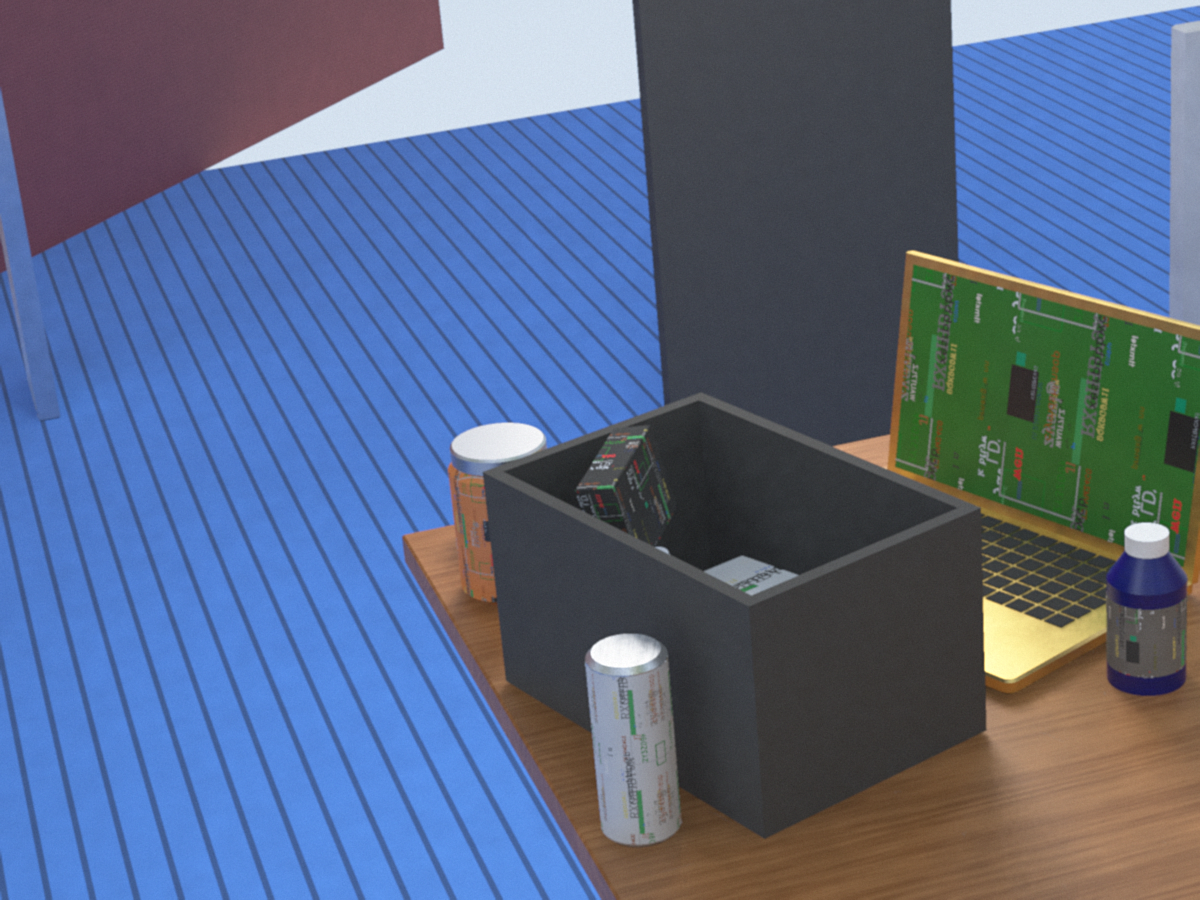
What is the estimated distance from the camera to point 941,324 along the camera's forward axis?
80.17 inches

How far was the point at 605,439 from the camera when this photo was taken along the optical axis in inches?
72.20

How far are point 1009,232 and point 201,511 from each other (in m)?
1.951

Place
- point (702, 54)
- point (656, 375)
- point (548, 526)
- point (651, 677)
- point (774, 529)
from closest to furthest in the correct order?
point (651, 677)
point (548, 526)
point (774, 529)
point (702, 54)
point (656, 375)

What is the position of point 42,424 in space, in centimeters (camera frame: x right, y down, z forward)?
(-107.2, -4.9, 480.4)

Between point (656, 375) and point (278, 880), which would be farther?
point (656, 375)

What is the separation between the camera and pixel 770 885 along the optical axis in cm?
158.1

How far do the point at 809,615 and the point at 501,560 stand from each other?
294mm

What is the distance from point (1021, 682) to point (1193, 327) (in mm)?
301

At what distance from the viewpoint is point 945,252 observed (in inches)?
164.53

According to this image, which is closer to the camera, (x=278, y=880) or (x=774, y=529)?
(x=774, y=529)

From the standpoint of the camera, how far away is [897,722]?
167.3 centimetres

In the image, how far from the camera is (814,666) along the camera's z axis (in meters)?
1.610

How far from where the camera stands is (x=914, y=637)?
166.0cm

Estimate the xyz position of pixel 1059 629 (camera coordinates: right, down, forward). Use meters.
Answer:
(0.337, 0.131, 1.831)

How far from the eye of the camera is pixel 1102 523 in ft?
6.364

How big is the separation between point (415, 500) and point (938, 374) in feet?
7.751

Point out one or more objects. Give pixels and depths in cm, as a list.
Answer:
- box [629,485]: 176.3 cm
- can [633,739]: 159.8 cm
